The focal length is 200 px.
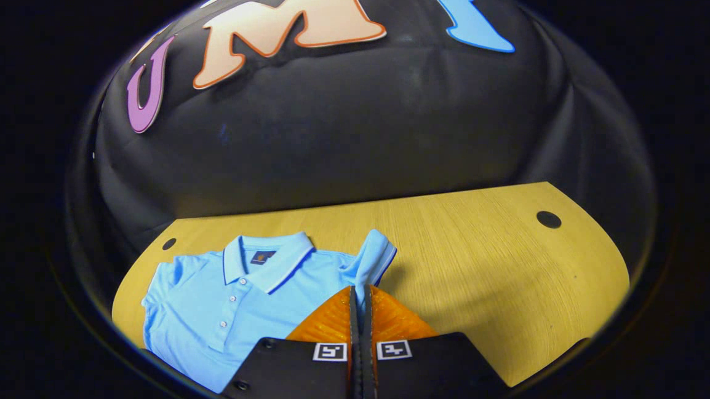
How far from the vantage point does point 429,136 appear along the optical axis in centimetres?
30.1

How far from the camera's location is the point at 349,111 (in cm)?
28.4

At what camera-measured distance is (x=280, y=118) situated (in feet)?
0.95

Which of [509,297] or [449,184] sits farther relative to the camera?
[449,184]

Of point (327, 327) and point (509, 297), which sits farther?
point (509, 297)

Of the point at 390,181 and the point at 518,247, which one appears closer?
the point at 518,247

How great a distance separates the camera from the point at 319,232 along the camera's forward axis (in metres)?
0.31

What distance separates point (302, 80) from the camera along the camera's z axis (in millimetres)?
253

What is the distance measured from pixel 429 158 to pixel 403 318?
0.30 meters

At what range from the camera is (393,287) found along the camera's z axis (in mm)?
200

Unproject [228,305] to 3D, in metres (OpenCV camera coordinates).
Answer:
(-0.168, 0.157, 0.181)

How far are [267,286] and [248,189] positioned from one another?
0.25 m

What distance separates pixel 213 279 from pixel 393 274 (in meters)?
0.28

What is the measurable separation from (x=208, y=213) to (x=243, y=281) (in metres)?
0.31

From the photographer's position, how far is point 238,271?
240 millimetres

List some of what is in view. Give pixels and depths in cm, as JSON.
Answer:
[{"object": "light blue polo shirt", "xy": [224, 302], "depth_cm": 18.8}, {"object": "wooden table", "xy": [489, 253], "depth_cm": 20.7}]

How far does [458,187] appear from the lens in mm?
354

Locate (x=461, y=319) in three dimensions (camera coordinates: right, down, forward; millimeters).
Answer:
(107, 138, 141)
